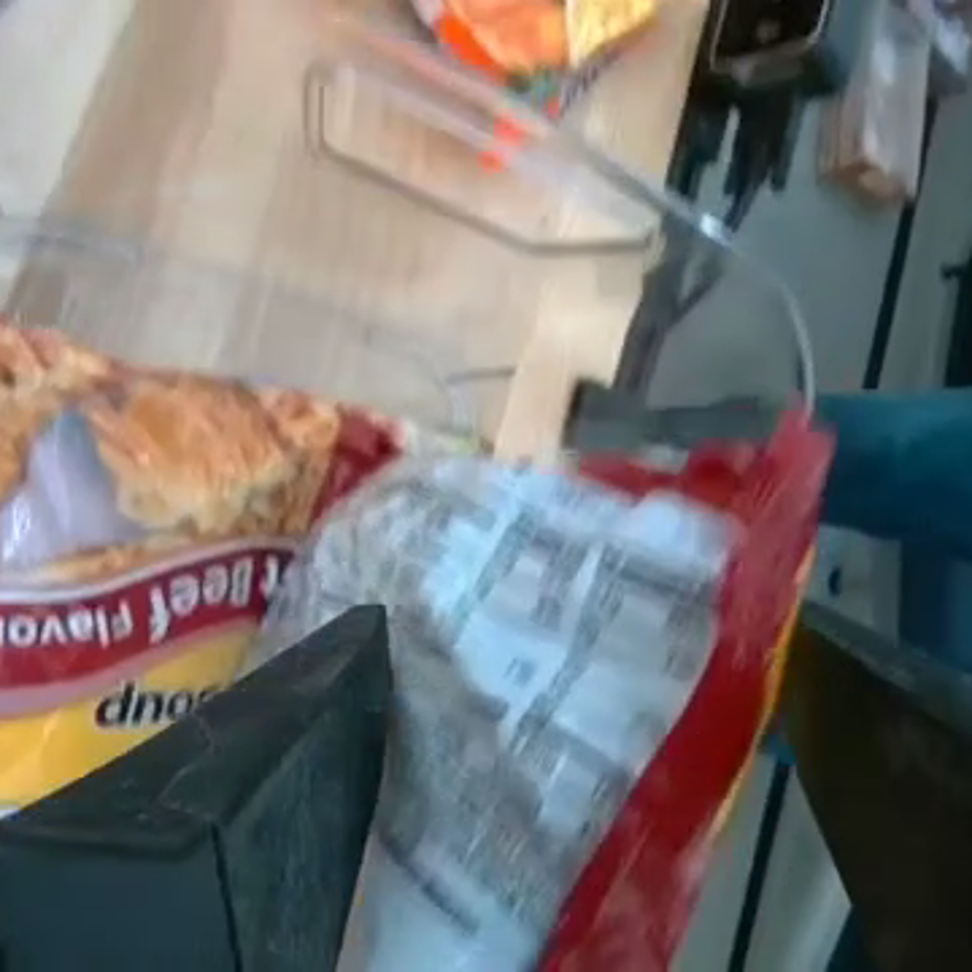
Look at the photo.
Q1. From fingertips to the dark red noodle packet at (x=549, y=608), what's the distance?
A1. 1.4 centimetres

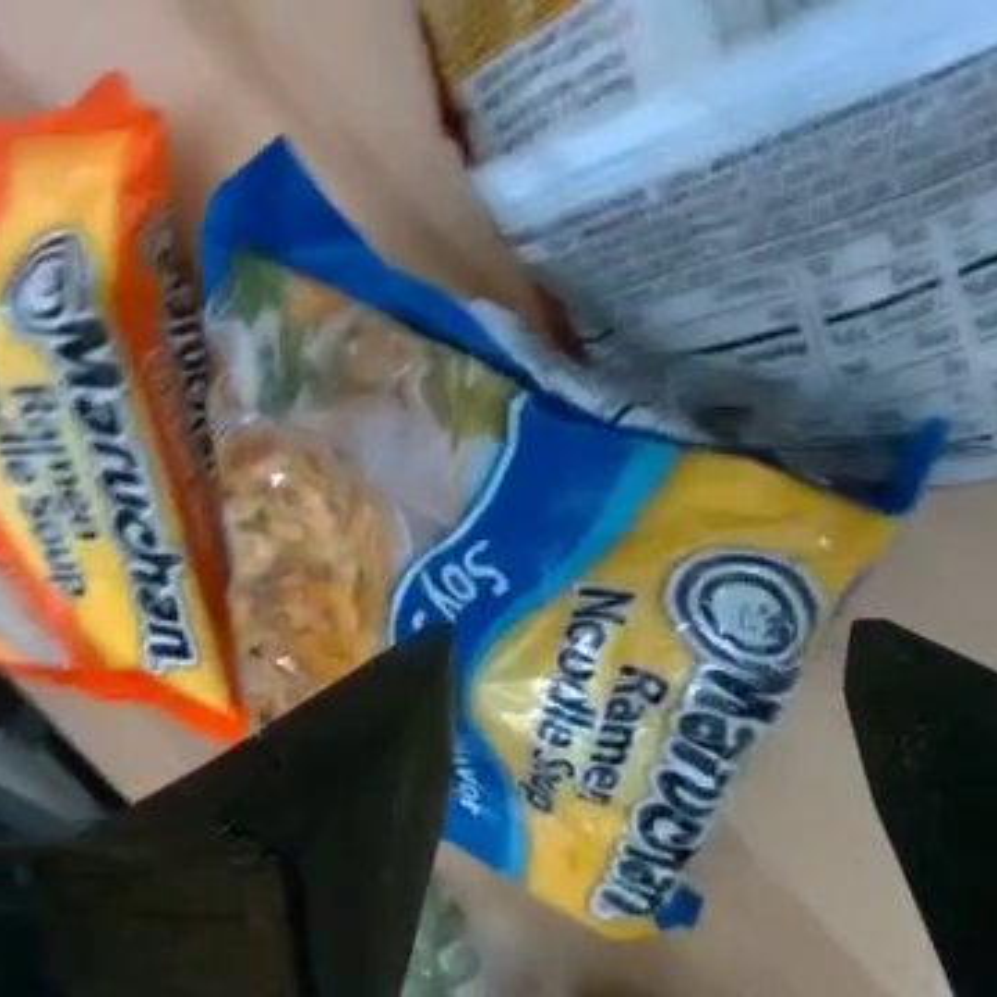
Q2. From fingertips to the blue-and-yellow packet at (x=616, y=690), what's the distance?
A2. 1.8 centimetres

